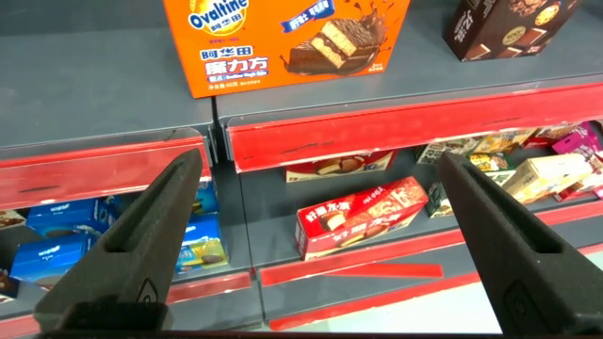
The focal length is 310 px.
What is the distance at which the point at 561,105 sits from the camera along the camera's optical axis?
303mm

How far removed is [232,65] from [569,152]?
2.648 ft

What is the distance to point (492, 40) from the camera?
11.18 inches

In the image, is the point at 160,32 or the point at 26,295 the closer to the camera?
the point at 160,32

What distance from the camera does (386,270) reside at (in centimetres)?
95.4

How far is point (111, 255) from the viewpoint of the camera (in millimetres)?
72

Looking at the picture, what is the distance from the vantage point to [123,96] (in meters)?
0.266

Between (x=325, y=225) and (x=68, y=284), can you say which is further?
(x=325, y=225)

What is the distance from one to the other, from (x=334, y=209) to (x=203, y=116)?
33.7 cm

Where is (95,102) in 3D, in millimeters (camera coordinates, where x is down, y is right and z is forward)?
(-56, -173, 260)

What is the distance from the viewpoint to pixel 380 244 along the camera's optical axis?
0.636 meters

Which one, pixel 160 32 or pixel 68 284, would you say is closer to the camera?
pixel 68 284

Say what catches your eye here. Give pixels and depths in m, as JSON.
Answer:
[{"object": "orange box", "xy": [286, 42], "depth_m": 0.235}]

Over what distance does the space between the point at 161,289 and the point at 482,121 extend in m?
0.307

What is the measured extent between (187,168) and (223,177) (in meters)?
0.585

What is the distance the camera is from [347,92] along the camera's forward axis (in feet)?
0.887

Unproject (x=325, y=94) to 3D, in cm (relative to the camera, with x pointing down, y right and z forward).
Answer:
(-6.4, 2.3, 26.8)

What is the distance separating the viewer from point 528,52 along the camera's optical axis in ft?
1.005
